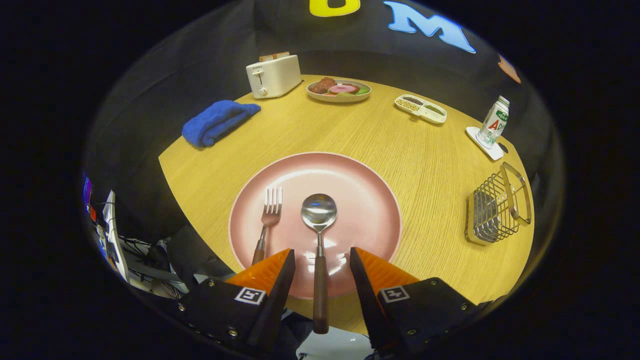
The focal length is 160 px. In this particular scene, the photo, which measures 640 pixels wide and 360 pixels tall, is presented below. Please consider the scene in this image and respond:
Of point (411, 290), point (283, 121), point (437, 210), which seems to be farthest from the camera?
point (283, 121)

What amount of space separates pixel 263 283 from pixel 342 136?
0.295 m

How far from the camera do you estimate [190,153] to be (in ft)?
0.969

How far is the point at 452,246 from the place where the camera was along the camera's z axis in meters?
0.158

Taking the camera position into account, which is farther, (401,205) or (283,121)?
(283,121)

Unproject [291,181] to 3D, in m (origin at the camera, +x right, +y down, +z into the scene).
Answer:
(-0.046, -0.008, 0.225)

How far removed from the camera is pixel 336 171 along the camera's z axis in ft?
0.748

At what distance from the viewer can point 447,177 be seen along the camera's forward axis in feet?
0.754

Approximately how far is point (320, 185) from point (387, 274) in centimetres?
15.5

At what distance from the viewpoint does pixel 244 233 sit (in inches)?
6.95

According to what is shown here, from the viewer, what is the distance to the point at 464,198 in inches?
7.92

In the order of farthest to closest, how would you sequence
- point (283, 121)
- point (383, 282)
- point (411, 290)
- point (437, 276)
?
point (283, 121), point (437, 276), point (383, 282), point (411, 290)

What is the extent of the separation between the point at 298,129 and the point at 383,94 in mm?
378

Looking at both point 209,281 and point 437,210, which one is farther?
point 437,210

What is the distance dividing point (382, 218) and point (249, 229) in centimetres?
16.3

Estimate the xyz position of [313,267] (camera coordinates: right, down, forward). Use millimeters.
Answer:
(-12, 101, 158)

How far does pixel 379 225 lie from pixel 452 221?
0.122 meters

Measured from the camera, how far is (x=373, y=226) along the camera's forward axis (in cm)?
18.2

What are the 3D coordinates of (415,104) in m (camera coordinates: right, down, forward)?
(0.278, -0.286, 0.384)

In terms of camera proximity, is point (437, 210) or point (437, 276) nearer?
point (437, 276)

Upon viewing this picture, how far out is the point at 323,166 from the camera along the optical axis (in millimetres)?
231

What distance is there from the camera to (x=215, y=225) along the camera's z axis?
7.59 inches

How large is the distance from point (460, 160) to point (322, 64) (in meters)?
0.794
